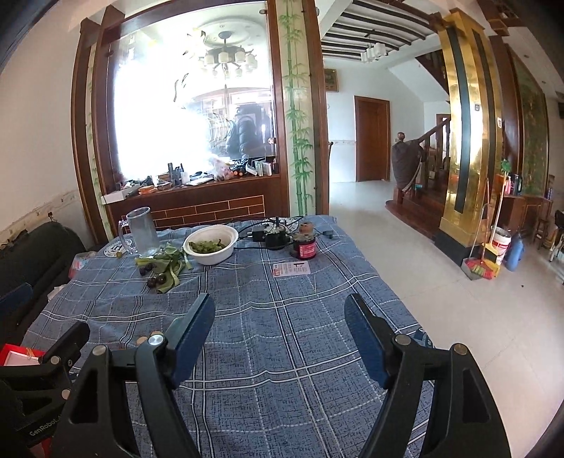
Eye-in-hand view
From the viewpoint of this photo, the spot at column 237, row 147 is 125.0 centimeters away.
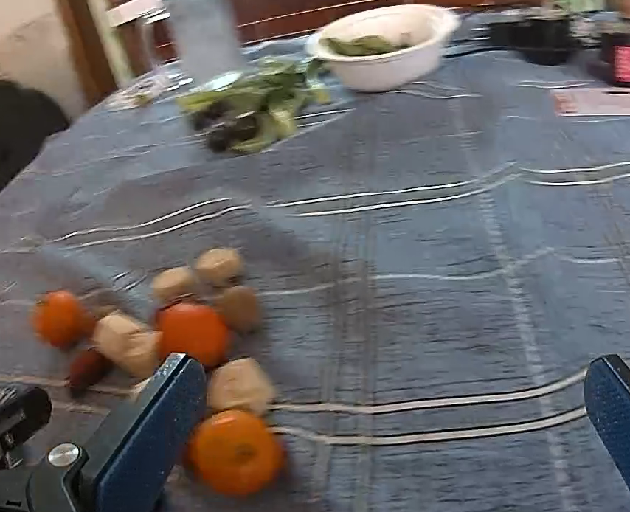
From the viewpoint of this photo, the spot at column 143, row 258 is 30.1 centimeters away.
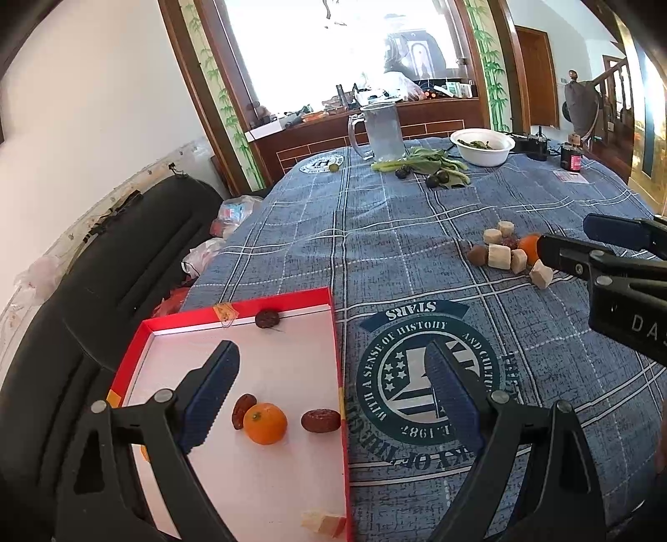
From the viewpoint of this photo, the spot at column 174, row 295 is 72.5 centimeters away.
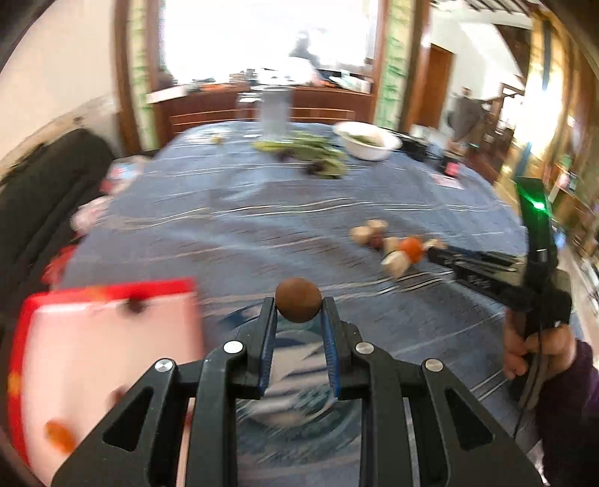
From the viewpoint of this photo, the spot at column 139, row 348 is 16.4 centimeters away.
